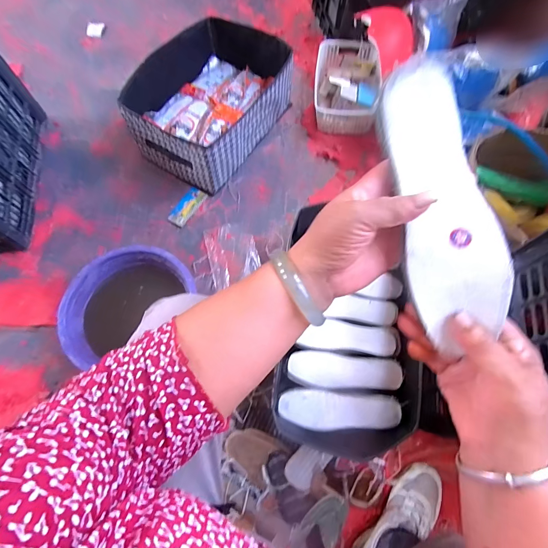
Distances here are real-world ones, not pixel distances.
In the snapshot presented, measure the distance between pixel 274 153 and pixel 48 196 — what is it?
66.8 centimetres

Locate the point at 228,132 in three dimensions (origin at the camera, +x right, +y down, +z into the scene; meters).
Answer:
(-0.109, -0.342, 0.800)

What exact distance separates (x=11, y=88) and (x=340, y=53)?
3.217ft

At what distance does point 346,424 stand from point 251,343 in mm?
461

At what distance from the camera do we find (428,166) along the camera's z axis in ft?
0.847

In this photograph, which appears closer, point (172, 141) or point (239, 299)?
point (239, 299)

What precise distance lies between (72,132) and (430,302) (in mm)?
1166

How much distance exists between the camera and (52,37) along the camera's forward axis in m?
1.191

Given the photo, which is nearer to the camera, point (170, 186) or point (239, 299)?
point (239, 299)

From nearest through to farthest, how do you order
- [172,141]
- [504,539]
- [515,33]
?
1. [504,539]
2. [172,141]
3. [515,33]

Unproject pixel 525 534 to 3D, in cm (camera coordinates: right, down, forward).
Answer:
(17.0, 17.6, 22.4)

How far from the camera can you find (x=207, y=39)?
3.309 feet

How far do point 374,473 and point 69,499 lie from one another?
664 mm

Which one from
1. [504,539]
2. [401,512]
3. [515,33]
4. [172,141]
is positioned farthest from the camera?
[515,33]

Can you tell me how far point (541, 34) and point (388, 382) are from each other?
1171mm

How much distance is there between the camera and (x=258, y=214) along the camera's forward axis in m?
0.932

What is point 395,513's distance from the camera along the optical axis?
62.4 cm

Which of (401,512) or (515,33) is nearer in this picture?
(401,512)

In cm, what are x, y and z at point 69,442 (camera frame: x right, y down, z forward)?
(-13.0, 10.7, 21.0)

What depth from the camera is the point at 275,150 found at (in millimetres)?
1019

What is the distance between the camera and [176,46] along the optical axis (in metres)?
0.939

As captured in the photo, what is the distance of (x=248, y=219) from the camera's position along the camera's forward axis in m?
0.927

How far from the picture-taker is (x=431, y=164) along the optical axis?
0.258 meters
